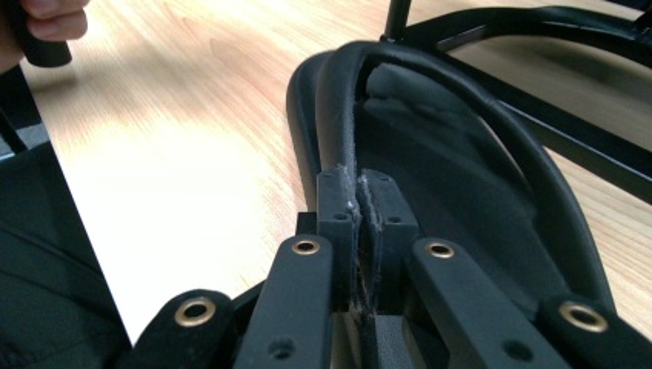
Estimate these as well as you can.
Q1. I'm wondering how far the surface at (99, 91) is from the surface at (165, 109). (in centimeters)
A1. 5.6 cm

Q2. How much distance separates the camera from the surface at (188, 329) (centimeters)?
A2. 5.3 cm

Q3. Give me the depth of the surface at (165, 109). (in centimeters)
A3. 22.3 cm

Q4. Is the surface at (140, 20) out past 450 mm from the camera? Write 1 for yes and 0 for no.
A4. 0

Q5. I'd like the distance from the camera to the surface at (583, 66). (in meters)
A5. 0.299 m

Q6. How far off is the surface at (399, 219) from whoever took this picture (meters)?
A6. 0.078 m

